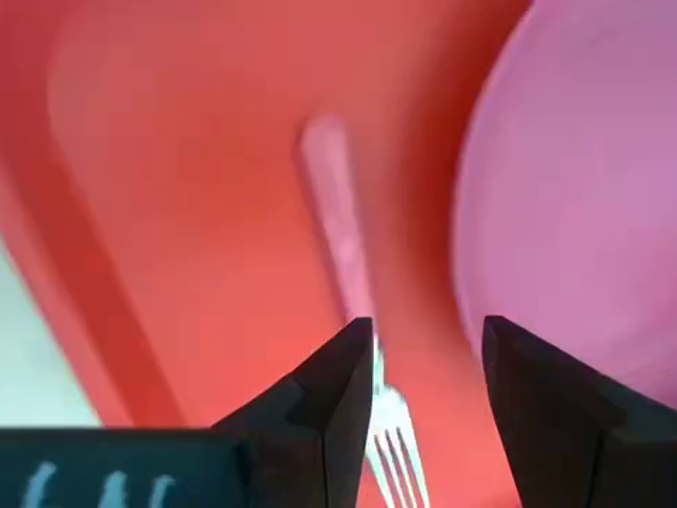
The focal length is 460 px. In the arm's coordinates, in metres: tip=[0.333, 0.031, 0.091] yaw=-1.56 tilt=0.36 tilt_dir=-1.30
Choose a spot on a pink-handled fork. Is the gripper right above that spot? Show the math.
Pink-handled fork: at (337, 239)
Spot straight below the gripper: (328, 240)
Error right in the picture ≈ 0.004 m
Error up in the picture ≈ 0.000 m
Picture right, in the arm's axes = (cos(yaw), sin(yaw)) = (cos(-1.56), sin(-1.56)) = (0.011, -1.000)
Picture up, in the arm's axes = (-sin(yaw), cos(yaw)) = (1.000, 0.011)
Move = error right × picture right + error up × picture up = 0.004 × (0.011, -1.000) + 0.000 × (1.000, 0.011) = (0.000, -0.004) m
Target = tip + move = (0.333, 0.031) + (0.000, -0.004) = (0.333, 0.027) m
Length of the move = √(0.000² + (-0.004)²) = 0.004 m
Lined up (within 0.02 m)? 0.004 < 0.02, so yes
